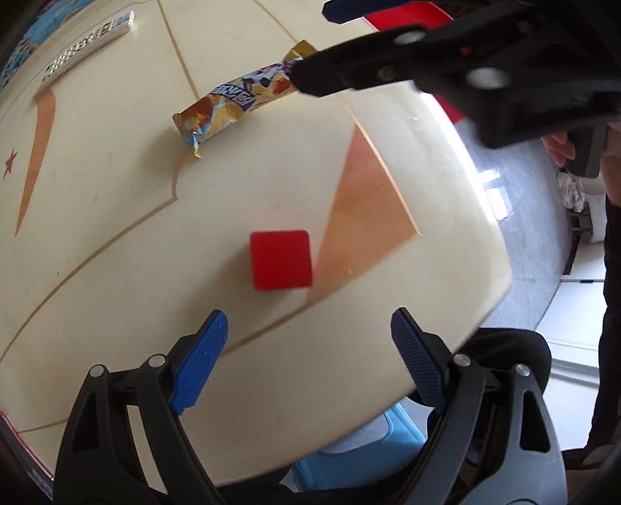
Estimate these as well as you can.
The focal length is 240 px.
- Is the red cube at pixel (281, 260) or the spot at (250, 195) the nearer one?
A) the red cube at pixel (281, 260) B) the spot at (250, 195)
- A
- Is the spot at (195, 206) or the spot at (404, 154) the nearer one?
A) the spot at (404, 154) B) the spot at (195, 206)
- B
- Determine the distance from the spot at (380, 382) to the spot at (404, 154).
A) 17.8 cm B) 8.2 cm C) 83.5 cm D) 38.5 cm
- A
- How far back from the lens is the spot at (131, 118)?
A) 12.2 cm B) 8.4 cm
- A
- How far does the spot at (380, 382) lie from the point of view of this shot?
A) 23.8 cm B) 36.5 cm C) 15.5 cm
- C
- Depth estimate for the spot at (158, 96), please.
A) 21.1 cm B) 7.7 cm C) 12.7 cm
- C
- distance camera the spot at (316, 337)
A) 14.6 cm B) 26.7 cm
- A
